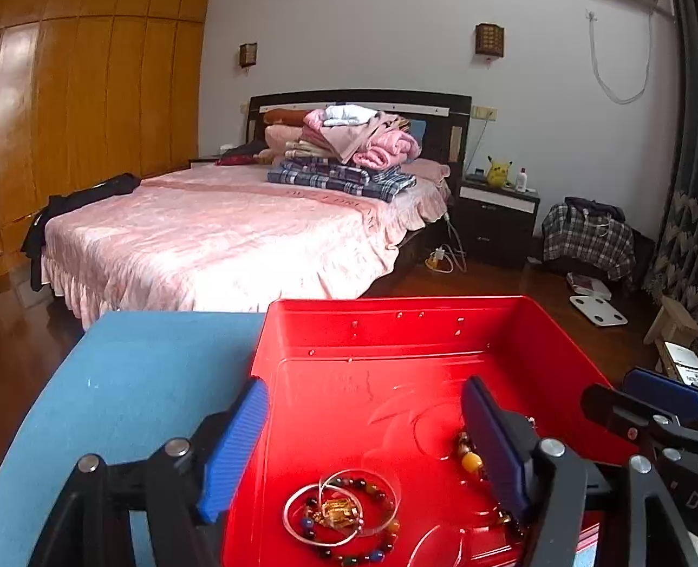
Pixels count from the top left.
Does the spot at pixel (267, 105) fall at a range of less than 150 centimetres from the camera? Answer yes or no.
no
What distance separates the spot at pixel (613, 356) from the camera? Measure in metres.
1.092 metres
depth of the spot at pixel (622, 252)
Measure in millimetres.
1554 millimetres
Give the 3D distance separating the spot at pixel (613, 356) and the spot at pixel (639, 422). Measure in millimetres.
1467 millimetres
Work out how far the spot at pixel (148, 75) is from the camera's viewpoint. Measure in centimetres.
235.6 centimetres
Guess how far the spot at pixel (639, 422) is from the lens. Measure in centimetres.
8.7 centimetres
